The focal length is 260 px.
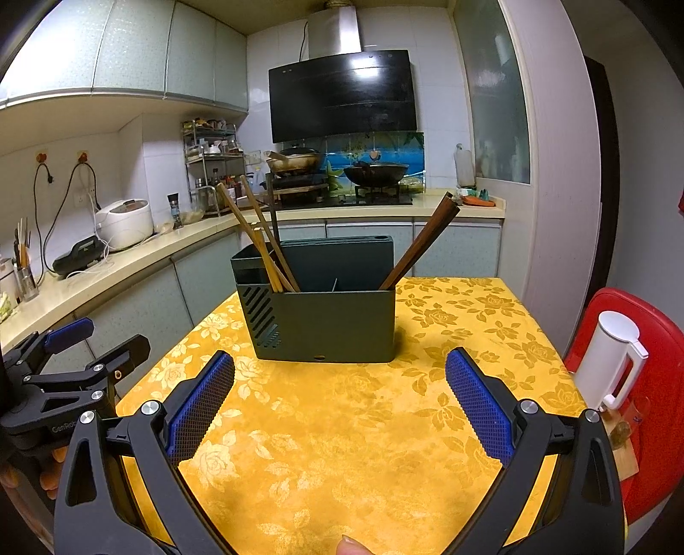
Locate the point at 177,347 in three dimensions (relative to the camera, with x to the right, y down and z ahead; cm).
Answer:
(-30.3, 12.5, 41.4)

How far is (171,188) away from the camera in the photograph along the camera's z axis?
114.4cm

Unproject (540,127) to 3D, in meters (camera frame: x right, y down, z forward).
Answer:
(0.613, -0.468, 0.521)

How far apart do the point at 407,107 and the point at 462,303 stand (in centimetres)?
120.6

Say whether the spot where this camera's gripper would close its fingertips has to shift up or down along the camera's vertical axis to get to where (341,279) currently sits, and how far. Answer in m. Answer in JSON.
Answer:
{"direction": "up", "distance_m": 0.038}

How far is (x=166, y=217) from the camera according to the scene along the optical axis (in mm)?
1129

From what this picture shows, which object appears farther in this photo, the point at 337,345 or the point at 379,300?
the point at 337,345

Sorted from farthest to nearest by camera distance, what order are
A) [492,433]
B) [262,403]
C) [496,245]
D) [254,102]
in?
1. [254,102]
2. [496,245]
3. [262,403]
4. [492,433]

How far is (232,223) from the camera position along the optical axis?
112.6cm

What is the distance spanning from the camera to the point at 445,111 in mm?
1224

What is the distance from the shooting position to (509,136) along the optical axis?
75.0cm

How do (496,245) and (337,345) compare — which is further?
(496,245)

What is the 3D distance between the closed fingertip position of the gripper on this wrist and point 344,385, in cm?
22.0

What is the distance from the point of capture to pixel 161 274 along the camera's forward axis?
2.471 ft

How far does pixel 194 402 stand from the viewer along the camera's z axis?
0.249 feet

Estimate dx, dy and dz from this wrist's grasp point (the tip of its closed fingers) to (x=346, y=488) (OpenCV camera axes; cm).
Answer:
(0.6, 15.7, 5.9)

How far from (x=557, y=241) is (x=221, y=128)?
180.1 centimetres

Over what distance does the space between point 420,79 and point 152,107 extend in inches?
57.97

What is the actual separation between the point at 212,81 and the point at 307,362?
1584 millimetres

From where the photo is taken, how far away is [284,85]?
4.043 ft

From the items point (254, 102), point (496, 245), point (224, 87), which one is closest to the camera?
point (496, 245)

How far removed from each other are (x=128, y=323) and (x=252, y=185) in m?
1.193

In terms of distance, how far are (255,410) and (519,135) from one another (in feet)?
3.467

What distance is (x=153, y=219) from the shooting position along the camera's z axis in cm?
104.3

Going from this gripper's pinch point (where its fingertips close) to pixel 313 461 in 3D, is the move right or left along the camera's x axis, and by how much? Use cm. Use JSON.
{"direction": "left", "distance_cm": 2.7}

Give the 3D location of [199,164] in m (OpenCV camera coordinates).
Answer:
(-0.823, -0.678, 1.276)

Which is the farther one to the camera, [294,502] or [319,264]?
[319,264]
